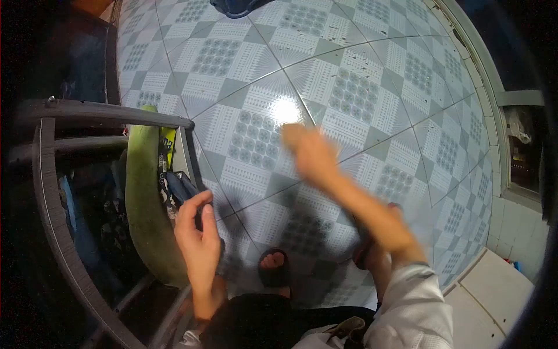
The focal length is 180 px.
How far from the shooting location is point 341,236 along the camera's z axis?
509 millimetres

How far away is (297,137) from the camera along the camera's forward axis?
0.353 m

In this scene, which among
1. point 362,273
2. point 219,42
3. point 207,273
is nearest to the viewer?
point 207,273

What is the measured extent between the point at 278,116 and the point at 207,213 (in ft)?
1.051

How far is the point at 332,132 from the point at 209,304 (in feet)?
1.609

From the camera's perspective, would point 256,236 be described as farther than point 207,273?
Yes

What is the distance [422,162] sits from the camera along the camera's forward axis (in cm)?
46.5

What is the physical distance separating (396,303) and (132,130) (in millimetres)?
594

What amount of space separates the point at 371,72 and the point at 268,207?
0.512 metres

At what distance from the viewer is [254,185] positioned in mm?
493

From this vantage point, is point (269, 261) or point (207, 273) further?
point (269, 261)

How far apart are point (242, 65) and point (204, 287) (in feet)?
1.781

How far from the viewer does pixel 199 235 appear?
8.89 inches

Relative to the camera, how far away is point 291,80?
1.437 ft

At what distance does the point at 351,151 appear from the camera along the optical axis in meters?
0.462

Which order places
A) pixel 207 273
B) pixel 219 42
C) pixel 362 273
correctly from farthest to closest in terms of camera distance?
1. pixel 362 273
2. pixel 219 42
3. pixel 207 273

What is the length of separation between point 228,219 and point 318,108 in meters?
0.410

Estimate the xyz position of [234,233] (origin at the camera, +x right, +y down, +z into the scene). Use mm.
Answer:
(-147, 167, 523)

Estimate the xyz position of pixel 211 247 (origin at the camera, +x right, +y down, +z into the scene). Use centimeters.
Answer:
(-9.9, 9.4, 22.4)

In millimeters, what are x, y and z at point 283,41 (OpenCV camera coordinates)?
(4, -412, 415)

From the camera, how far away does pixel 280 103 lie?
0.452 metres

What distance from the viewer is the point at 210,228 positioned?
23.8cm

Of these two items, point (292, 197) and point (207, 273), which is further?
point (292, 197)
